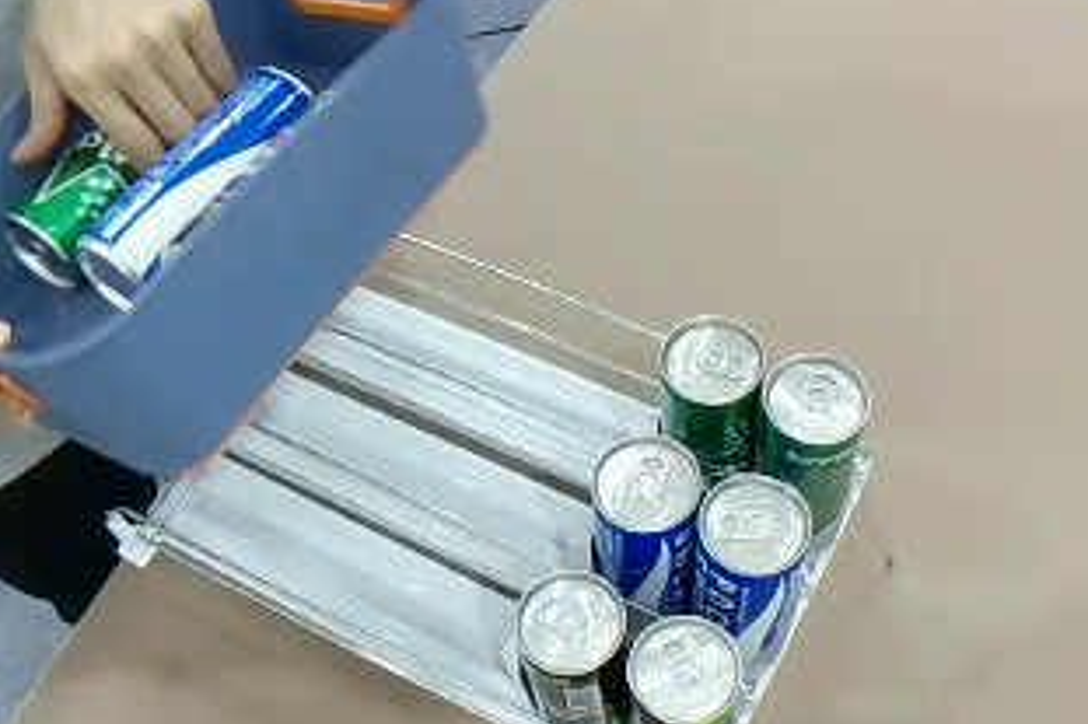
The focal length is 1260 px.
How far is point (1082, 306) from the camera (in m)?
0.759
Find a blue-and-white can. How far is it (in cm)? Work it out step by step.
Position in the image: (753, 529)
Edge pixels: (698, 557), (801, 579)
Size in pixels = √((801 - 698)² + (579 - 557)²) = 105 px
Physical size ≈ 5.0 cm
Distance from the camera = focal length · physical size / size in pixels = 1260 · 5.0 / 105 = 60.0 cm
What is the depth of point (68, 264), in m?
0.575
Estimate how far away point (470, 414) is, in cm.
76.1
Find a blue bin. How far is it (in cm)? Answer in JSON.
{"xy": [155, 382], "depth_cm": 50.8}
